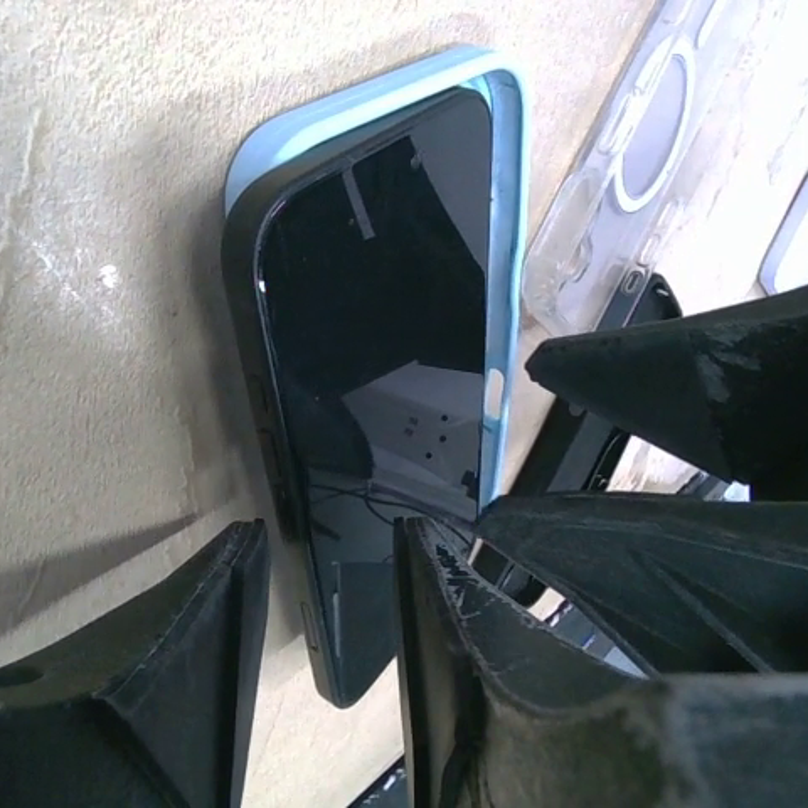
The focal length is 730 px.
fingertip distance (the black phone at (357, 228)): 6.1 centimeters
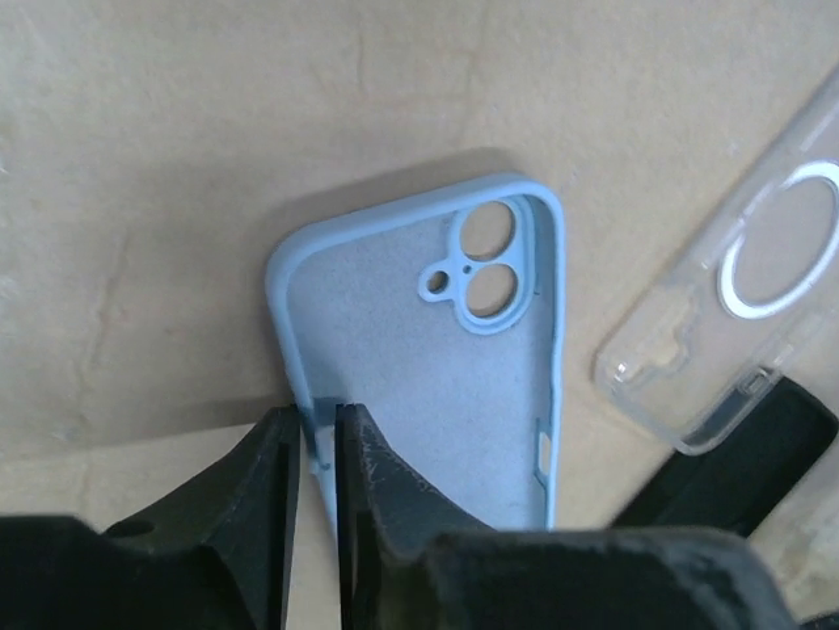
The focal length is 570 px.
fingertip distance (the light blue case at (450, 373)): 4.1 centimeters
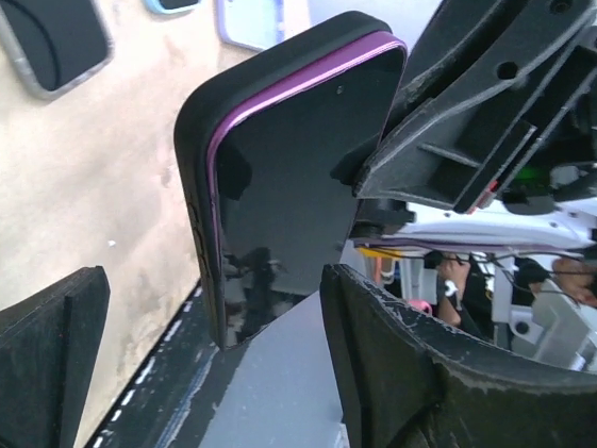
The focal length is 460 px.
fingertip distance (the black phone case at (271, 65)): 6.8 centimeters
